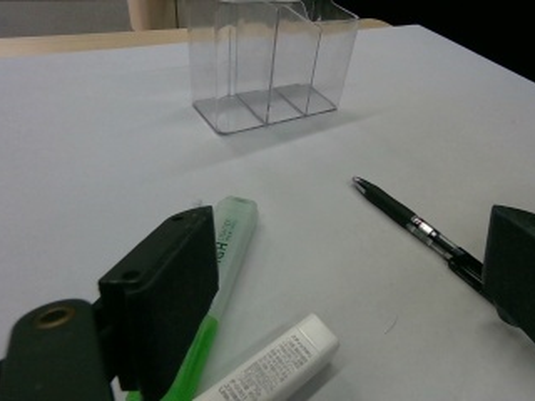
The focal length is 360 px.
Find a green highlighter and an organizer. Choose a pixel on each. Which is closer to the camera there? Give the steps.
Green highlighter: at (234, 209), depth ~ 21.5 cm
Organizer: at (270, 45), depth ~ 26.3 cm
Compare the depths: 21.5 < 26.3
Closer: green highlighter
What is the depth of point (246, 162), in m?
0.272
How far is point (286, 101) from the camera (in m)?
0.308
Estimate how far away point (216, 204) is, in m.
0.236
